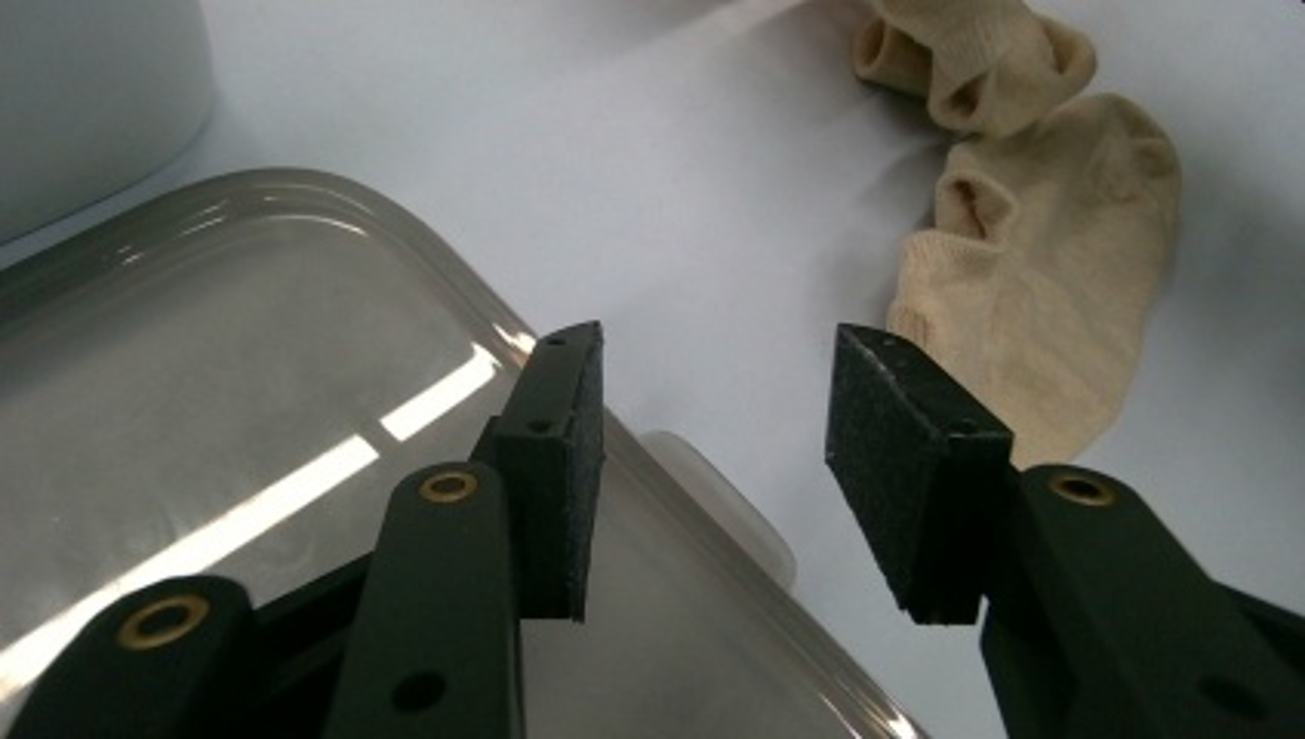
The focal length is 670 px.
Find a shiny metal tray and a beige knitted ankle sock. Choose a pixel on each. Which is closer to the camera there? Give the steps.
Shiny metal tray: pixel (266, 352), depth ≈ 12.5 cm
Beige knitted ankle sock: pixel (1004, 63), depth ≈ 18.3 cm
Compare the depths: 12.5 < 18.3
Closer to the camera: shiny metal tray
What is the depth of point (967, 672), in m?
0.14
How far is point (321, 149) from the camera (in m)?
0.15
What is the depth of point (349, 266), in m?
0.14
